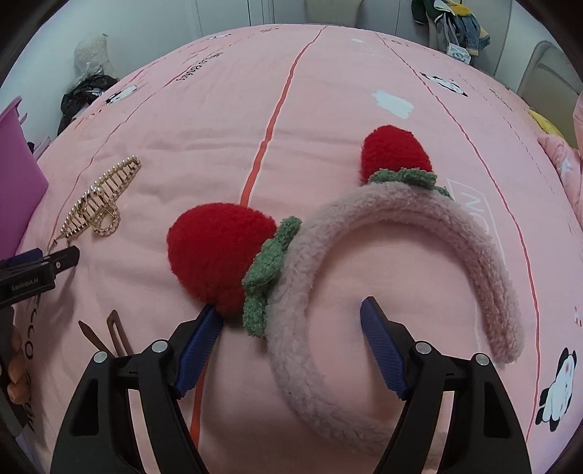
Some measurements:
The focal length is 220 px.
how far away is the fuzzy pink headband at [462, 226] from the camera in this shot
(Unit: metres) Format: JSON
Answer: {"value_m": 0.108}
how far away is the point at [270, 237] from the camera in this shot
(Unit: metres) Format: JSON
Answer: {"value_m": 0.100}
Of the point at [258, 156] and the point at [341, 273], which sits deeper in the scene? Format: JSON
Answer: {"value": "point at [258, 156]"}
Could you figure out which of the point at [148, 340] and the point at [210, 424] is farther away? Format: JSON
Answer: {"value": "point at [148, 340]"}
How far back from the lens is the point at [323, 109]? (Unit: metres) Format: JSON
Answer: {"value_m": 0.208}
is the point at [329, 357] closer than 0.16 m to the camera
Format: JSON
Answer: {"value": true}
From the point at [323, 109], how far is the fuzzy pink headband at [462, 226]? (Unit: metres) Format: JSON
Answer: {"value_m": 0.185}
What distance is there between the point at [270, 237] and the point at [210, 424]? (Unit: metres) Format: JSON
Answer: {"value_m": 0.102}
